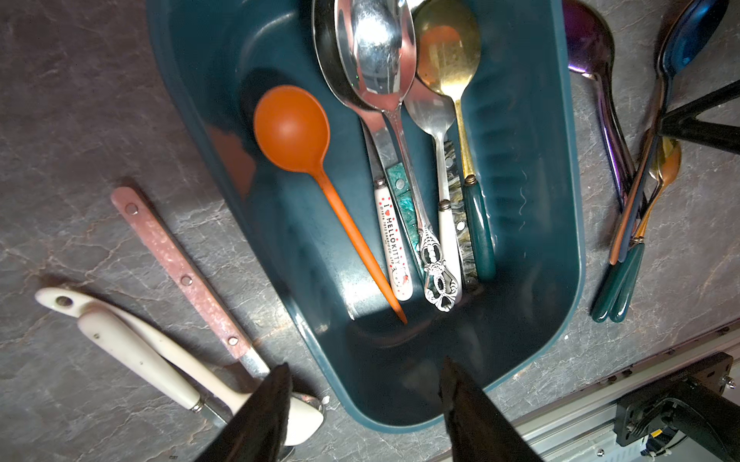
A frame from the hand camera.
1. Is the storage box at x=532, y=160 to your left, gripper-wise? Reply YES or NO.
NO
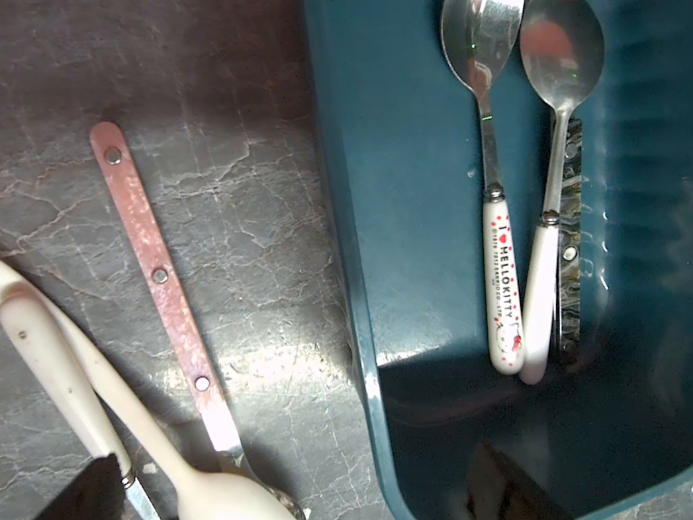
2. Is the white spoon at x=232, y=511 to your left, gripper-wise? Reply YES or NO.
YES
